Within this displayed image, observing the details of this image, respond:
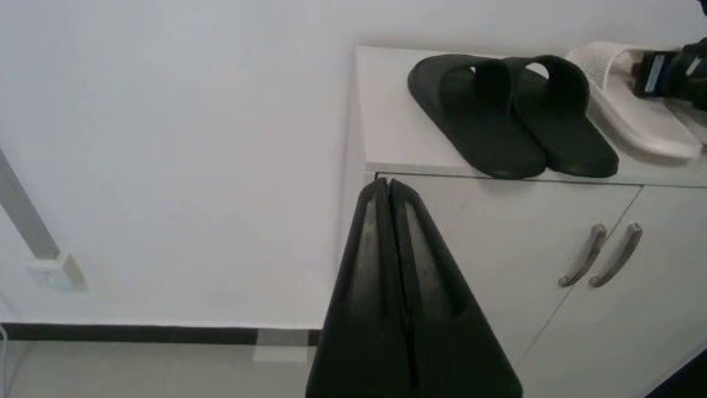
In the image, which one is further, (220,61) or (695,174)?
(220,61)

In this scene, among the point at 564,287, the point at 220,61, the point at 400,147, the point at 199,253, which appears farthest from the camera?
the point at 199,253

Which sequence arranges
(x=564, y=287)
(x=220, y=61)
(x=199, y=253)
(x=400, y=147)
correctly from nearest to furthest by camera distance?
(x=400, y=147)
(x=564, y=287)
(x=220, y=61)
(x=199, y=253)

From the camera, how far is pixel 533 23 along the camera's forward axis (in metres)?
0.603

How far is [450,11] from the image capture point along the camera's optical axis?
58.4 cm

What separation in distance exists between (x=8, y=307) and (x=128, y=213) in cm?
46.5

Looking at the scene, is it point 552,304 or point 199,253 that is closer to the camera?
point 552,304

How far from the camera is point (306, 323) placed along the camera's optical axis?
1.012 meters

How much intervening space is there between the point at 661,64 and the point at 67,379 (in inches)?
50.24

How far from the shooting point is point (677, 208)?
1.373 feet

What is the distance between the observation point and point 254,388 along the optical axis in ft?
3.177

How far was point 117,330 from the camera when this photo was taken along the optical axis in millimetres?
969

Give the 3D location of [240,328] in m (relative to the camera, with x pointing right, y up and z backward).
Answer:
(-0.288, -0.327, -0.996)

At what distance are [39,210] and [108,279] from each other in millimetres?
206

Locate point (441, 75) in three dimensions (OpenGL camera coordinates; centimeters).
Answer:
(9.0, 12.8, -41.7)

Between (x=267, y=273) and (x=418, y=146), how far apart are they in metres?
0.607

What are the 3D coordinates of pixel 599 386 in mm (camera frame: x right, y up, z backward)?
(434, -331, -689)

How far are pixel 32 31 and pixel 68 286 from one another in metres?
0.530

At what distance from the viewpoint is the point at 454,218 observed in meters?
0.397

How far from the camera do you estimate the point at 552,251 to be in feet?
1.466

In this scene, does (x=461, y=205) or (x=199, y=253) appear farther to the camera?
(x=199, y=253)

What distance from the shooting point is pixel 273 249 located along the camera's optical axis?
0.837 m

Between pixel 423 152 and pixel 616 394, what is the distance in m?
0.680
